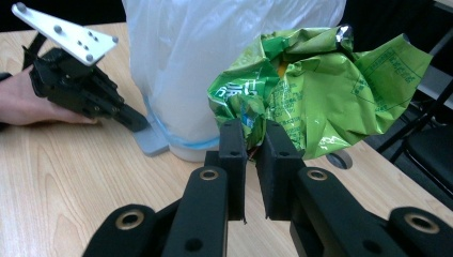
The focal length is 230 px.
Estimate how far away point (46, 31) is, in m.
0.216
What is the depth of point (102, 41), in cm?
26.1
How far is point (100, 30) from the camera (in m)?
0.529
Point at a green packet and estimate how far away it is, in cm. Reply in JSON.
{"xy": [336, 92], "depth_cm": 12.4}
